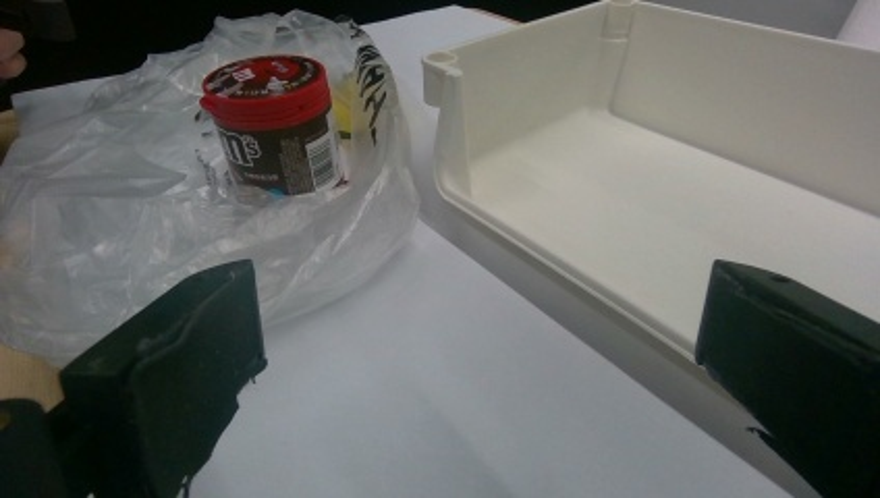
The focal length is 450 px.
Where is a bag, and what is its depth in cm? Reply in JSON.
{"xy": [129, 212], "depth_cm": 20.7}
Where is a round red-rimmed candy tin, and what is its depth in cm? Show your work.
Location: (266, 100)
Edge pixels: (219, 133), (330, 118)
Apparent size = sqrt((330 - 219)**2 + (133 - 118)**2) = 112 px
Physical size ~ 5.7 cm
Distance from the camera = focal length * physical size / apparent size = 450 * 5.7 / 112 = 22.9 cm
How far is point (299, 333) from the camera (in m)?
0.205
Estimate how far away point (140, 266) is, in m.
0.195
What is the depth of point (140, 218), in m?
0.208
